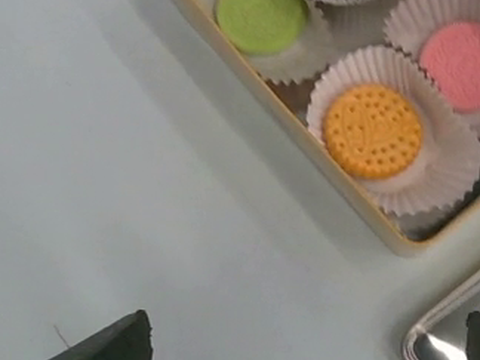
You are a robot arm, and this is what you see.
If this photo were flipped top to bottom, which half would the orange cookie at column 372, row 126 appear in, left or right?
right
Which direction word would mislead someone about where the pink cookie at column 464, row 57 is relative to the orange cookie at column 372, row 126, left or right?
left
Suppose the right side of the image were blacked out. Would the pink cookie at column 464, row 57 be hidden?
yes
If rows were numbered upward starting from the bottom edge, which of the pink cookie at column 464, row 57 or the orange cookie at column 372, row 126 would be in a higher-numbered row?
the pink cookie
